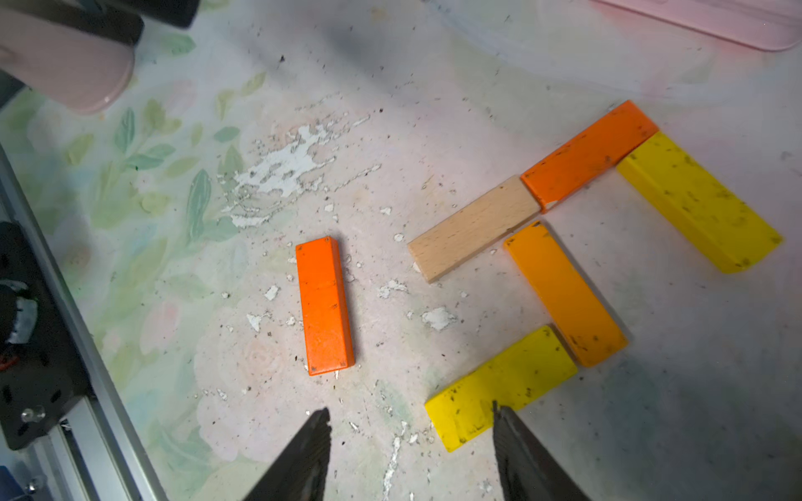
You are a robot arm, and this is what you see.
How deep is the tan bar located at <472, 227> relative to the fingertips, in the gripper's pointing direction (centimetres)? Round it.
~12 cm
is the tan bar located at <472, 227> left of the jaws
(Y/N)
N
